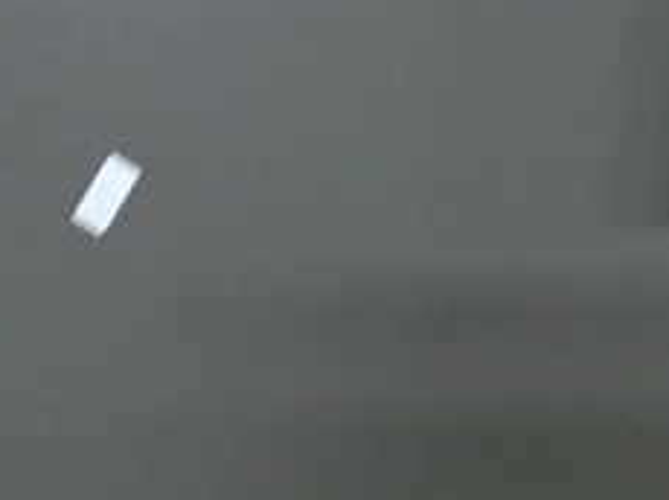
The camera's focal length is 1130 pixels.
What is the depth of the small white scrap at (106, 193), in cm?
56.5
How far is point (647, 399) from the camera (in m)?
0.594
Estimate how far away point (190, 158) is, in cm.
56.8
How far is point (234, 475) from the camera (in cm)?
59.0
